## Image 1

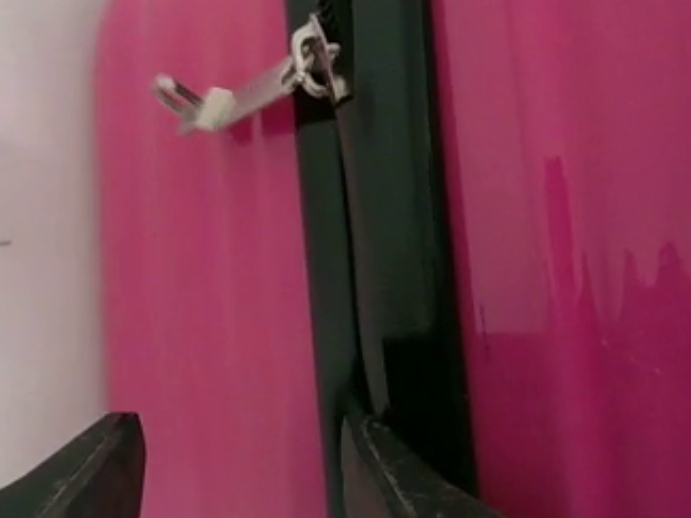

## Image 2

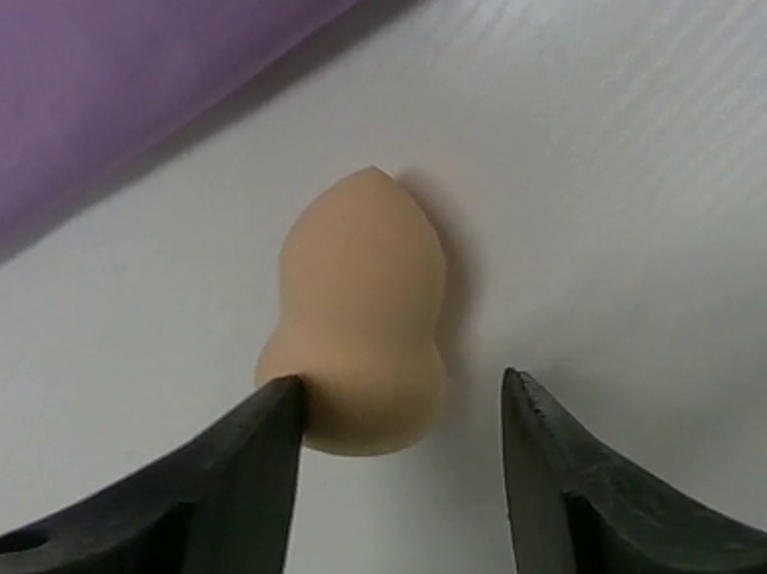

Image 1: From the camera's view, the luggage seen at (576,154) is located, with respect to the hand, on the right.
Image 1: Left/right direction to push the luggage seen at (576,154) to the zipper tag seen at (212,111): left.
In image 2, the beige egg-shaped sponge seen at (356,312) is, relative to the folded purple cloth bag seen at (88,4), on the right.
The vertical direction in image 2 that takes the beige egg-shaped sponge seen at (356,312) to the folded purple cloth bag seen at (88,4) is up.
